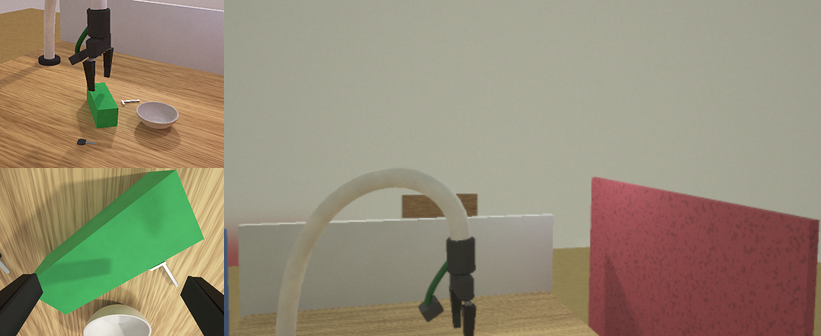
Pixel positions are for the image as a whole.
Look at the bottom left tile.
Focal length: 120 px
Euclidean the bowl at (117, 322)–the hex key at (167, 271): 150 mm
Distance (the block at (120, 242), the spot at pixel (40, 178)): 102 mm
sensor-to-hex key at (167, 271) distance: 180 mm
the bowl at (117, 322) observed depth: 251 mm
